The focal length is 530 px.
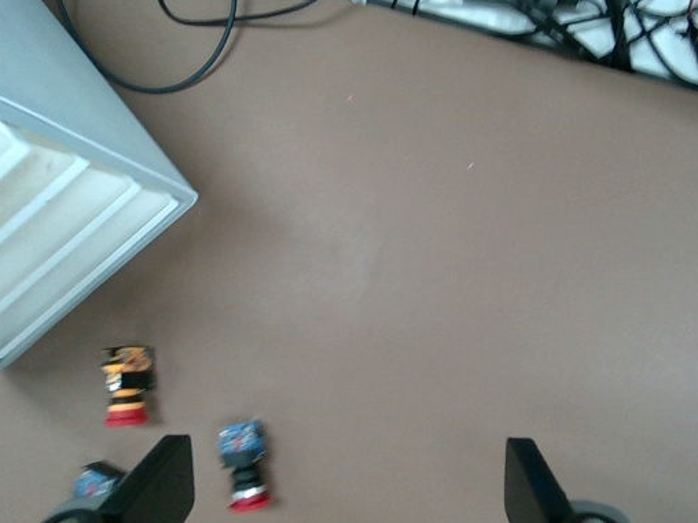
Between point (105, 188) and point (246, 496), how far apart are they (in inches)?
11.68

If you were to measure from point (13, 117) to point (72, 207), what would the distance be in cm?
12.7

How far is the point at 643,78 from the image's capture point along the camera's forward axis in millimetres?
485

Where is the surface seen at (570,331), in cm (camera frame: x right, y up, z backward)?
(20.3, -6.4, -47.3)

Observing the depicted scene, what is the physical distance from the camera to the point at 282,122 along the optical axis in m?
0.549

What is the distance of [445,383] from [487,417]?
0.158ft

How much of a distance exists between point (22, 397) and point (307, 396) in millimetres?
305

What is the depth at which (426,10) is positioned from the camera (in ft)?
1.768

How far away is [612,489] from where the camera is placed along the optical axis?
1.480 ft

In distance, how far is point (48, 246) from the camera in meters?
0.470

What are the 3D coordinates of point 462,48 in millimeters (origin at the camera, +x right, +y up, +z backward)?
(113, 211, -522)

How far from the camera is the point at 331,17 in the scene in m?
0.553

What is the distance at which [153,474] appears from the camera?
0.130 meters

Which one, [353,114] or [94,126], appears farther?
[353,114]

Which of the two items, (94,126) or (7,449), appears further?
(7,449)

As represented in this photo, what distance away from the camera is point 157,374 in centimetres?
54.4

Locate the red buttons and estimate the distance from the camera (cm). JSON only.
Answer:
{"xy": [245, 460], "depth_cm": 49.2}

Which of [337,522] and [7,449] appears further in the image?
[7,449]
